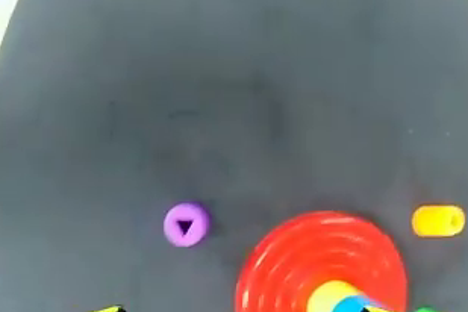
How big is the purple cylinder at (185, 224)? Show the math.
Physical span ~ 3.4 cm
Endpoints: (164, 224), (209, 224)
Span in the image = 209 - 164 = 45 px
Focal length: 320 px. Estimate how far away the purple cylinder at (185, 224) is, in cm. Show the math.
Distance = focal length * physical span / span in the image = 320 * 3.4 / 45 = 24.2 cm
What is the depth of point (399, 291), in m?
0.282
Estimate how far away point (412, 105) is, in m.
0.314
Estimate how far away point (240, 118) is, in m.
0.295
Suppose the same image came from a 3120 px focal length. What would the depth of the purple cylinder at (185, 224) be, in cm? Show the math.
Distance = focal length * physical span / span in the image = 3120 * 3.4 / 45 = 235.7 cm
